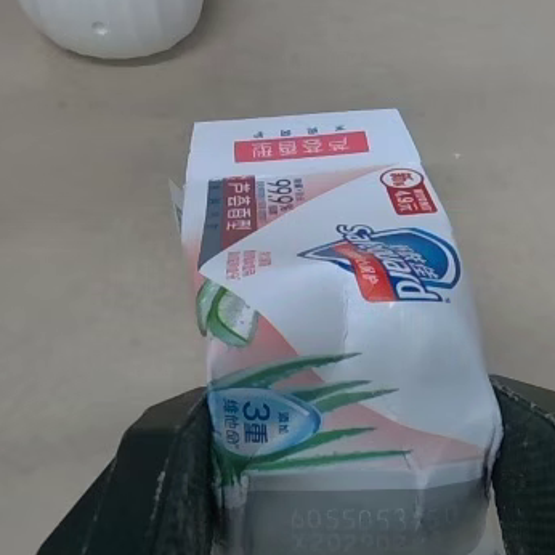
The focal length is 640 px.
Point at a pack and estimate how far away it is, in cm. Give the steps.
Position in the image: (329, 318)
Endpoints: (208, 369), (481, 350)
Apparent size = √((481 − 208)² + (369 − 350)²) = 274 px
Real size ≈ 4.0 cm
Distance from the camera = focal length × real size ÷ apparent size = 640 × 4.0 ÷ 274 = 9.3 cm
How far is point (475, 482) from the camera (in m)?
0.09
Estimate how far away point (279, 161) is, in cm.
13.7
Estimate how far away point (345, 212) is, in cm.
11.7
